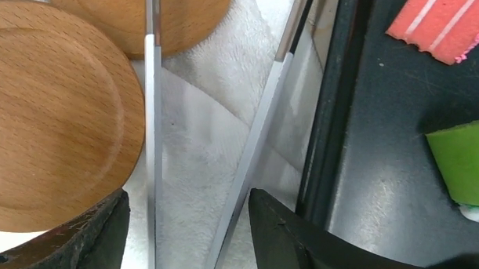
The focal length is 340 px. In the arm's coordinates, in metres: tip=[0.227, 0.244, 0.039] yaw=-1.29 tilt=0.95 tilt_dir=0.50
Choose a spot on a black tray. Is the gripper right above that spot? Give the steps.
Black tray: pixel (394, 95)
Spot straight below the gripper: (195, 193)
Gap right in the image ≈ 0.085 m
Gap up in the image ≈ 0.043 m
Image right, in the arm's axes = (cos(yaw), sin(yaw)) = (cos(-1.29), sin(-1.29)) = (0.277, -0.961)
Image up, in the arm's axes = (-sin(yaw), cos(yaw)) = (0.961, 0.277)
Move = gap right * image right + gap up * image up = 0.085 * (0.277, -0.961) + 0.043 * (0.961, 0.277) = (0.065, -0.070) m
Goal = tip + move = (0.227, 0.244) + (0.065, -0.070) = (0.292, 0.174) m
Distance to move = sqrt(0.065^2 + (-0.070)^2) = 0.096 m
Lined up (within 0.02 m)? 0.096 >= 0.02, so no
